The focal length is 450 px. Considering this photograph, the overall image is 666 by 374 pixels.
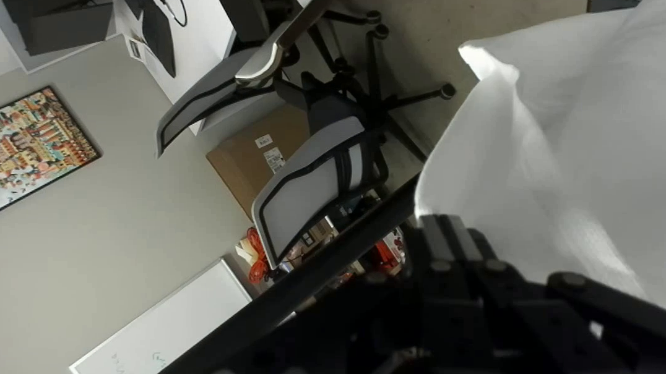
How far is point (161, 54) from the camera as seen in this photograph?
1.91m

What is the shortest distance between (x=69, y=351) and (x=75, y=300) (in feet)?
0.73

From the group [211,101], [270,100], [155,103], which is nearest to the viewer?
[211,101]

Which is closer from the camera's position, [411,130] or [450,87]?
[450,87]

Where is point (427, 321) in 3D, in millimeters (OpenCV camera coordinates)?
(20, 29, 97)

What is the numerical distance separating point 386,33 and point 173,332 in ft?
5.61

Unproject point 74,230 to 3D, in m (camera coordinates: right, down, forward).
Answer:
(-1.186, 0.201, 2.144)

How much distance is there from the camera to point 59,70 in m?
2.21

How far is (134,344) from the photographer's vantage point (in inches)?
85.18

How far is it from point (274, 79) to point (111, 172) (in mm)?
1028

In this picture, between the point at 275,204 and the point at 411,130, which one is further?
the point at 411,130

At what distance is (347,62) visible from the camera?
2.17 metres

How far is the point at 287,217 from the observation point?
159.5cm

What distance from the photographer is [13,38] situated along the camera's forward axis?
172.5 cm

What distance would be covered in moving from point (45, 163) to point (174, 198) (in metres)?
0.57

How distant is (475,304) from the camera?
0.10 meters

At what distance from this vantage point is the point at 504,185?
0.18 m
